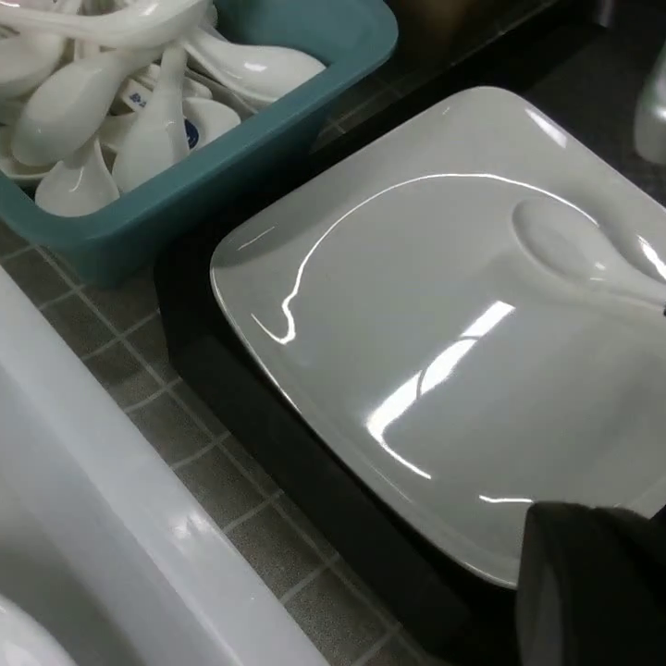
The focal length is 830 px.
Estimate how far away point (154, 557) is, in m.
0.229
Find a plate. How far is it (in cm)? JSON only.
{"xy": [499, 391], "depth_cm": 42.6}
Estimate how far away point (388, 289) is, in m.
0.454
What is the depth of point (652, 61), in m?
0.558
